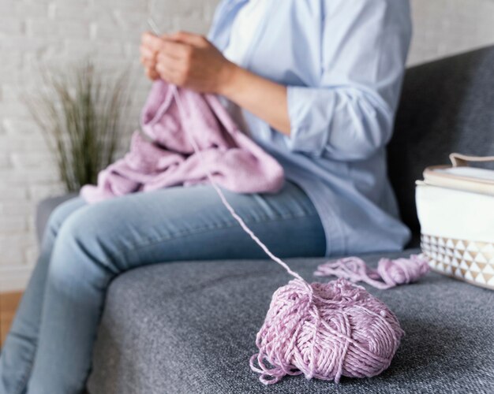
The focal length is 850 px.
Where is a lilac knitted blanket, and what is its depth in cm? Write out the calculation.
Location: (178, 151)
Edge pixels: (80, 189), (273, 157)
Span in pixels = sqrt((273 - 80)^2 + (189 - 157)^2) = 196 px
Physical span: about 35.0 cm
Distance from the camera = focal length * physical span / span in pixels = 850 * 35.0 / 196 = 151.8 cm
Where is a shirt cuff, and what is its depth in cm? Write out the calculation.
Location: (307, 120)
Edge pixels: (303, 87), (311, 154)
Span in pixels = sqrt((311 - 303)^2 + (154 - 87)^2) = 67 px
Physical span: about 11.4 cm
Distance from the camera = focal length * physical span / span in pixels = 850 * 11.4 / 67 = 144.6 cm
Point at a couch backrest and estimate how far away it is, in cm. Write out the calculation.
Location: (441, 120)
Edge pixels: (402, 219), (487, 47)
Span in pixels = sqrt((487 - 402)^2 + (219 - 47)^2) = 192 px
Physical span: about 37.5 cm
Distance from the camera = focal length * physical span / span in pixels = 850 * 37.5 / 192 = 166.0 cm
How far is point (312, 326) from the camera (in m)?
0.947
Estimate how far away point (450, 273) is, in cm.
123.6
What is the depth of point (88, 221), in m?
1.375
